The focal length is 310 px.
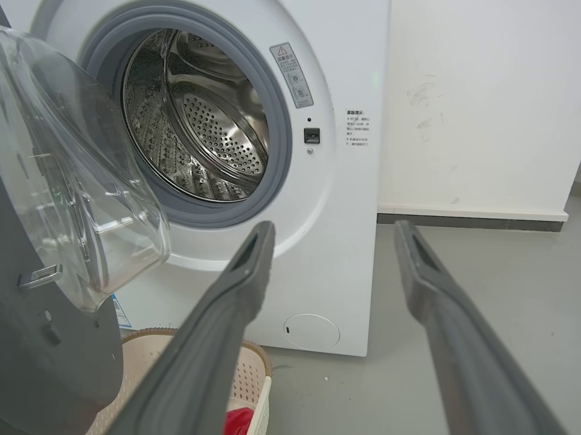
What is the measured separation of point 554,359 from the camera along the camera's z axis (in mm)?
587

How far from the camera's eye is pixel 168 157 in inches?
32.89

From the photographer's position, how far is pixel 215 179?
897 mm

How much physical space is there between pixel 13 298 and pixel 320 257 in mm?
395

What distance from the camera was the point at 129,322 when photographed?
2.429ft

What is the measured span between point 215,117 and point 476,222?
36.50 inches

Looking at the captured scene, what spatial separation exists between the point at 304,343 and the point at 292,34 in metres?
0.56

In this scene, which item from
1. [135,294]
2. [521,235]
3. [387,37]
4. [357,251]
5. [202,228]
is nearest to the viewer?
[387,37]

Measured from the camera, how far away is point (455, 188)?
3.230 feet

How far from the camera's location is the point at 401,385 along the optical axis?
59.4cm

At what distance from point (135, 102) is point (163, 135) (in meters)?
0.11

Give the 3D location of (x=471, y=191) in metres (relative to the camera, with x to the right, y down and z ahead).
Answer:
(0.612, -0.089, 0.972)

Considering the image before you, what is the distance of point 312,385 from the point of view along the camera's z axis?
2.032ft

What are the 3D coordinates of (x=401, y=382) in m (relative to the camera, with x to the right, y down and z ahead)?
(0.223, 0.337, 0.598)

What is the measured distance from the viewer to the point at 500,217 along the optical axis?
3.204 ft

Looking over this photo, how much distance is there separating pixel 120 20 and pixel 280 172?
0.29 m

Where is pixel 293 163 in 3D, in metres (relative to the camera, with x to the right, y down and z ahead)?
(0.004, -0.082, 0.465)

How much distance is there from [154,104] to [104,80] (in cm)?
34.7

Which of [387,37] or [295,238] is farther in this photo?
[295,238]

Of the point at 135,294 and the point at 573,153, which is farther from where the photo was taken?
the point at 573,153

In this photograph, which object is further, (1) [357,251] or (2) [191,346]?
(1) [357,251]

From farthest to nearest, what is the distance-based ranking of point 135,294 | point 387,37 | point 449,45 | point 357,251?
1. point 449,45
2. point 135,294
3. point 357,251
4. point 387,37

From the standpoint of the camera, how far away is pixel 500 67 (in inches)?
31.43
